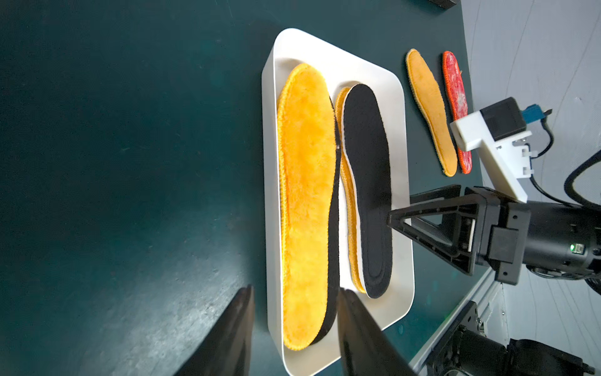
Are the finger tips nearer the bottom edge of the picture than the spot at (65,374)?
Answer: No
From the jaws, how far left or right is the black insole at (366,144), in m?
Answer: Right 0.080 m
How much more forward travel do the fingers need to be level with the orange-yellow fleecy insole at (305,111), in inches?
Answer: About 5.3 in
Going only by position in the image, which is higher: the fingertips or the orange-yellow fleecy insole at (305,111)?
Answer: The orange-yellow fleecy insole at (305,111)
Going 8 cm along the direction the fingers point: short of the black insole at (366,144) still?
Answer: Yes
